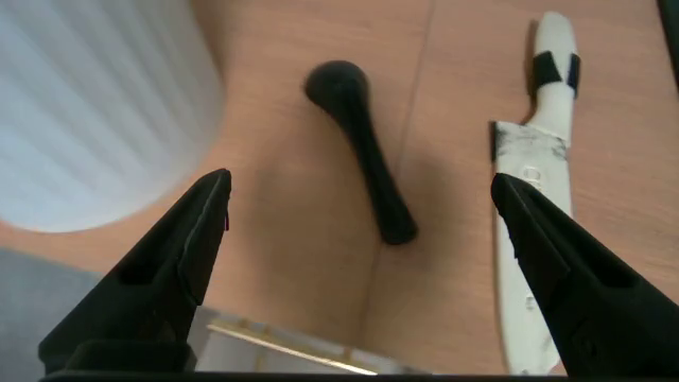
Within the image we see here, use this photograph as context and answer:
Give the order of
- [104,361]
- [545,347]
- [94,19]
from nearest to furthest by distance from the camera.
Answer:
1. [104,361]
2. [94,19]
3. [545,347]

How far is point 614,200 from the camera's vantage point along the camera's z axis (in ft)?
0.901

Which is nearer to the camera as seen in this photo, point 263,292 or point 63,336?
point 63,336

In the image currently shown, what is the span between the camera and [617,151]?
11.55 inches

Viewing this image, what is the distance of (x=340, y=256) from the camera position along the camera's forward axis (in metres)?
0.239

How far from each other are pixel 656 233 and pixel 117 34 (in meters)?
0.368

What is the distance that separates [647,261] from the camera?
0.253 metres

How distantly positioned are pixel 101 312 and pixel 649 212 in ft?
1.161

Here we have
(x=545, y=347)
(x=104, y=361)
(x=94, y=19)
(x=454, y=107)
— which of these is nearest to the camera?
(x=104, y=361)

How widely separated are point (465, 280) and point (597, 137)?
18.7cm

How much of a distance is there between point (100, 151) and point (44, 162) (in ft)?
0.076

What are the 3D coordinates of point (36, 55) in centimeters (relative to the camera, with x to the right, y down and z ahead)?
(-11.1, -5.0, 12.6)

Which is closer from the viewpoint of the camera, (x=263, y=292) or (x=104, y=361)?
(x=104, y=361)

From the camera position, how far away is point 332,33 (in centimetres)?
34.2

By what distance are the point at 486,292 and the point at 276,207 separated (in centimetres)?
15.6

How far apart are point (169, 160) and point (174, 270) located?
156mm

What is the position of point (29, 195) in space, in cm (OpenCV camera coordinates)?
(-16.6, 0.2, 18.4)

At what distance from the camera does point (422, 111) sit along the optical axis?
12.15 inches

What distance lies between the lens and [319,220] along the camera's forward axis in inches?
9.86

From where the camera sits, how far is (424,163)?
28.1 centimetres

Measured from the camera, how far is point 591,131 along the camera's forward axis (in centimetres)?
30.1

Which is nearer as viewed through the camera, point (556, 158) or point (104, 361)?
point (104, 361)

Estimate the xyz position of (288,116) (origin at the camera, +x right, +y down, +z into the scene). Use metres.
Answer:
(-0.043, -0.065, 0.296)
